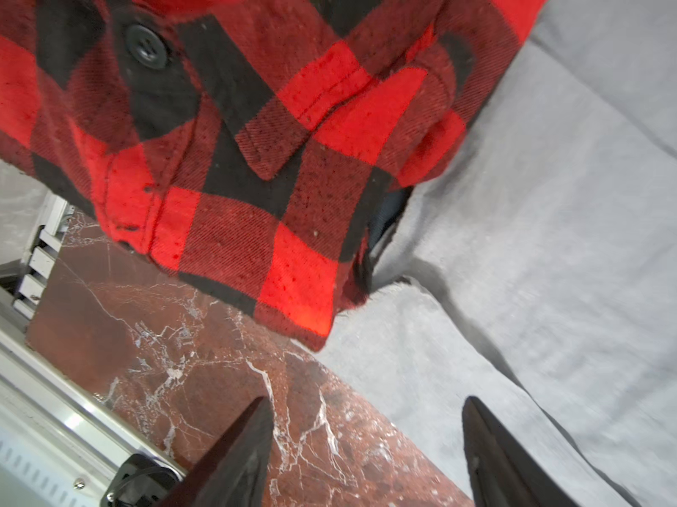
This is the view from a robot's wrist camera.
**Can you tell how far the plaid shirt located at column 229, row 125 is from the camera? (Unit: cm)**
11.5 cm

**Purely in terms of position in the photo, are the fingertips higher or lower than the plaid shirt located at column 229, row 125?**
lower

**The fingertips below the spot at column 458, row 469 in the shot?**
no

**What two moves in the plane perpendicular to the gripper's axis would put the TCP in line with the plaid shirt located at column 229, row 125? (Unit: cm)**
5.4 cm left and 7.9 cm up

